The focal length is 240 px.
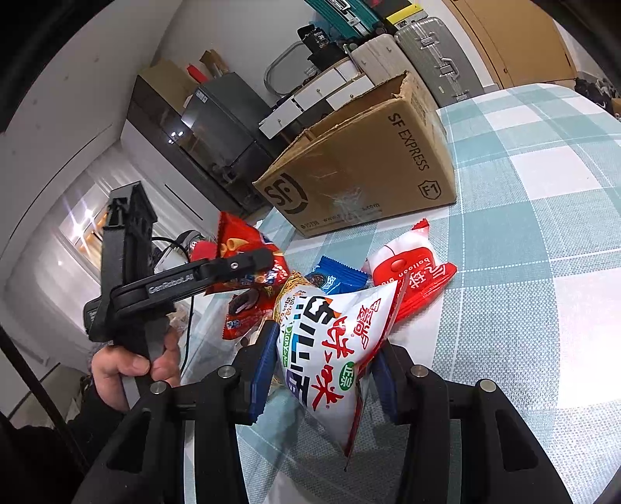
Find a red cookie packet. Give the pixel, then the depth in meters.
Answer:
(245, 310), 0.230 meters

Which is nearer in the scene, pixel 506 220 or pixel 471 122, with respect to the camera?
pixel 506 220

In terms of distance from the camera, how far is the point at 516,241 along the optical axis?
0.420 ft

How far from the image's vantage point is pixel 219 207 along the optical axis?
333.6cm

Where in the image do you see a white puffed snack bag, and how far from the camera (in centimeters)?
[330,341], 9.5 centimeters

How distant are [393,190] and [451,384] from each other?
188 millimetres

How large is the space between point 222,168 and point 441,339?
3.12 m

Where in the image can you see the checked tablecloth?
[543,271]

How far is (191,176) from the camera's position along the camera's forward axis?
2961 mm

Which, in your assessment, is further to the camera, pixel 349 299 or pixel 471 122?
pixel 471 122

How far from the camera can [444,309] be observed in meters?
0.14

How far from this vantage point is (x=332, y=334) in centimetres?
9.7

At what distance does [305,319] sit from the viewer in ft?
0.34

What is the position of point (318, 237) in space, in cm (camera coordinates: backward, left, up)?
(-32.7, 0.1, 4.3)

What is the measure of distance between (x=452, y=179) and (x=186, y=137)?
129.85 inches

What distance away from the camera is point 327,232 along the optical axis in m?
0.32

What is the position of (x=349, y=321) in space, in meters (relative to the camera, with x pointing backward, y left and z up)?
(-0.097, -0.012, -0.022)

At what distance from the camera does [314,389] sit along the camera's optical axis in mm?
93

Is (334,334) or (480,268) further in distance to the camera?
(480,268)
